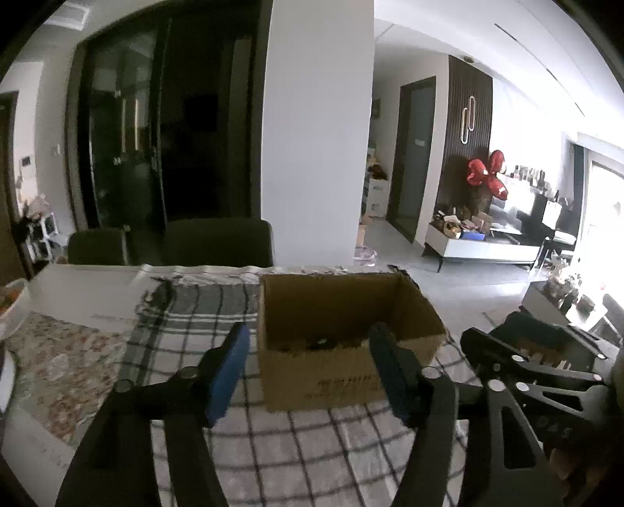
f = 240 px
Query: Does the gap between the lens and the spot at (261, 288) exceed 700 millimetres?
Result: No
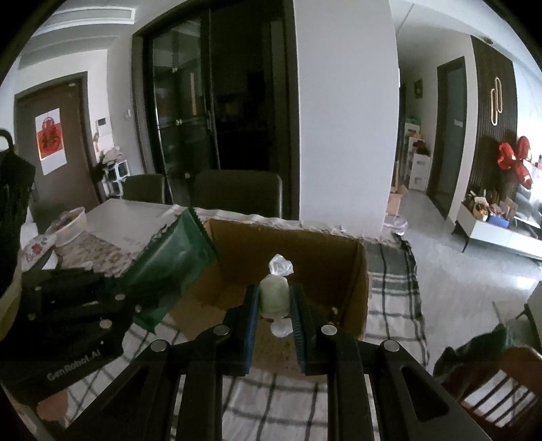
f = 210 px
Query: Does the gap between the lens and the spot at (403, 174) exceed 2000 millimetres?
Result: Yes
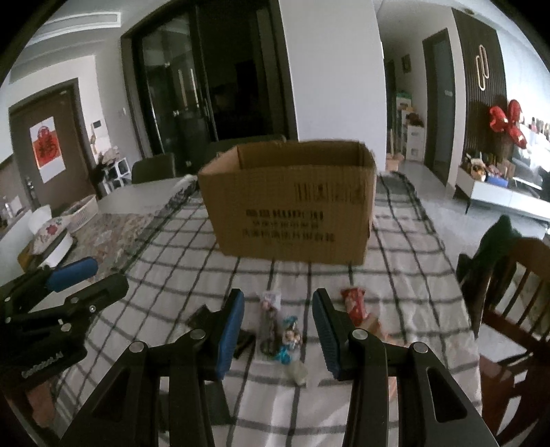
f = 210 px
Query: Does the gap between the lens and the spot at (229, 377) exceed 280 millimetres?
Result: No
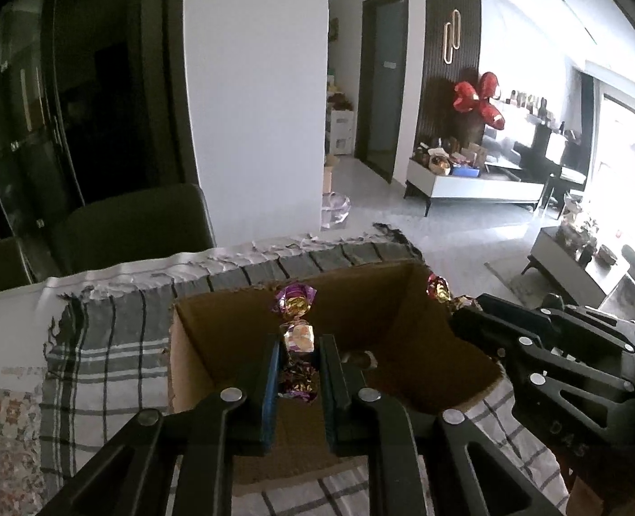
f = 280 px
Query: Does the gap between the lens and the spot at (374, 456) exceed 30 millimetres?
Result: Yes
